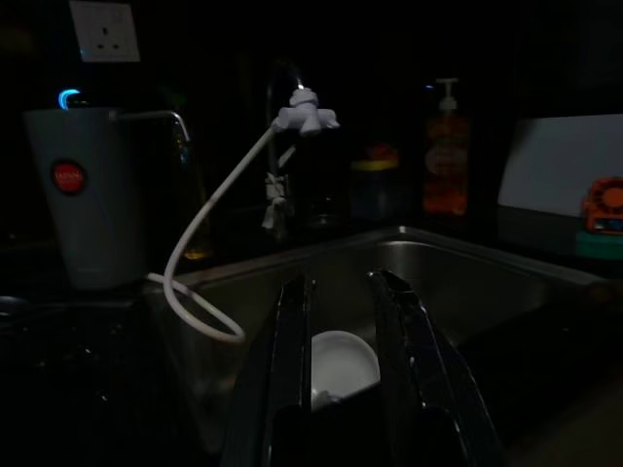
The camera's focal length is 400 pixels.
sensor-to-point (114,143) distance	0.50 metres
sensor-to-bowl near (343,361) distance	0.60 metres
sensor-to-point (113,60) distance	0.58 metres
sensor-to-point (133,195) distance	0.54 metres
sensor-to-point (92,233) distance	0.51 metres
